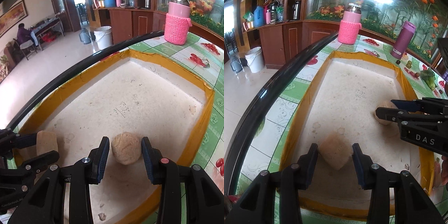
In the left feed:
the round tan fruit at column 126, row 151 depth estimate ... 0.10 m
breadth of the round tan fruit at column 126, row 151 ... 0.03 m
